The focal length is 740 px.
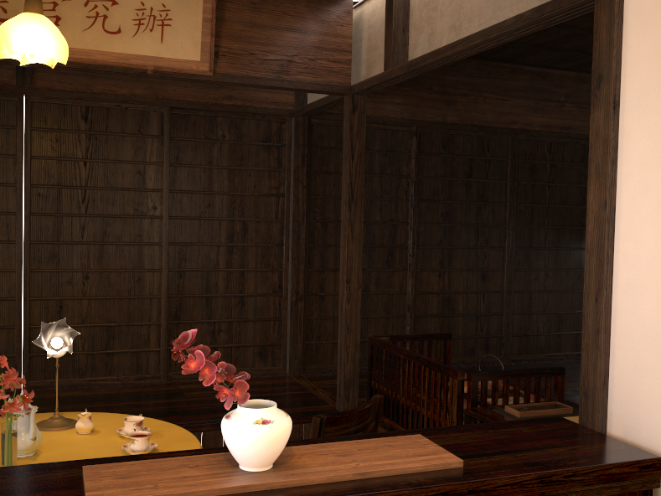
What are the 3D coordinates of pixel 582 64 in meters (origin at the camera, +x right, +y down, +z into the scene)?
(2.16, -1.58, 6.30)

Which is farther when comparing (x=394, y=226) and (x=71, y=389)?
(x=394, y=226)

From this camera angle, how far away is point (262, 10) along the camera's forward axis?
441cm

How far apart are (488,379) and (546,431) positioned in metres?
1.11

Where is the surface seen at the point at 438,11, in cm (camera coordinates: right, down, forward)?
(55, -120, 376)

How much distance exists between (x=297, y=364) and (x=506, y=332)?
75.6 inches

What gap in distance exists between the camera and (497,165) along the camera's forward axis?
20.9 feet

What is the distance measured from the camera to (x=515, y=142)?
21.0 ft

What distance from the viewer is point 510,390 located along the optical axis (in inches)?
164

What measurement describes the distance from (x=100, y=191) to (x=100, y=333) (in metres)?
1.00

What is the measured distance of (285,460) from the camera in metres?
2.05

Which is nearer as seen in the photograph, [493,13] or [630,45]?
[630,45]

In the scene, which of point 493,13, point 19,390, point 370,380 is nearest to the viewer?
point 493,13

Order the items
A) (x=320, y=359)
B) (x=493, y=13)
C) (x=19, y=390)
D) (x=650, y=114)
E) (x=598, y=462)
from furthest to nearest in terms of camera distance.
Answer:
(x=320, y=359) → (x=19, y=390) → (x=493, y=13) → (x=650, y=114) → (x=598, y=462)

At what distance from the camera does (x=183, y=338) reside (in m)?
1.87

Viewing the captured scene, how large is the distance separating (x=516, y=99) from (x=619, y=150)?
4.12 meters

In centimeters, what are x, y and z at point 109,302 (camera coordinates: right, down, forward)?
(-157, 38, 532)

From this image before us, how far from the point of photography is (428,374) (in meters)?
3.87

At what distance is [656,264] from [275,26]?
289cm

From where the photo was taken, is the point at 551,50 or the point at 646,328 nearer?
the point at 646,328

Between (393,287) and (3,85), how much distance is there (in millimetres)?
3231

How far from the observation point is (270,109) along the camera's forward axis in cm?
562

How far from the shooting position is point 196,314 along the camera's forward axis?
18.3 feet
